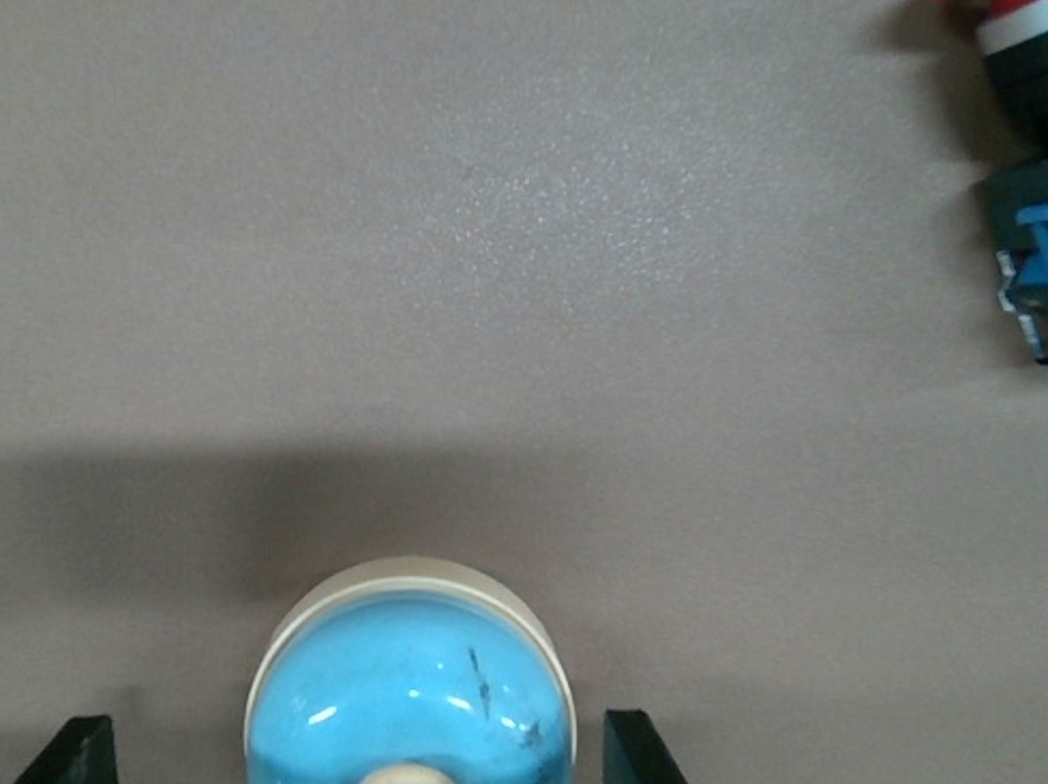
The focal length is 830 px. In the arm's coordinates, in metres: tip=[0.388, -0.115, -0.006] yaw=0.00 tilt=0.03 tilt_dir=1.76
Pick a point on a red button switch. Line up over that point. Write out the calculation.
Red button switch: pixel (1034, 103)
Going straight down, the gripper lands at: (359, 729)
Gap right in the image ≈ 0.118 m
Gap up in the image ≈ 0.115 m
Image right, in the arm's axes = (cos(yaw), sin(yaw)) = (cos(0.00), sin(0.00)) = (1.000, 0.000)
Image up, in the arm's axes = (-sin(yaw), cos(yaw)) = (0.000, 1.000)
Move = gap right · image right + gap up · image up = 0.118 · (1.000, 0.000) + 0.115 · (0.000, 1.000) = (0.118, 0.115) m
Target = tip + move = (0.388, -0.115) + (0.118, 0.115) = (0.506, 0.000) m
Length of the move = √(0.118² + 0.115²) = 0.165 m
Lined up before moving (within 0.02 m)? 0.165 ≥ 0.02, so no
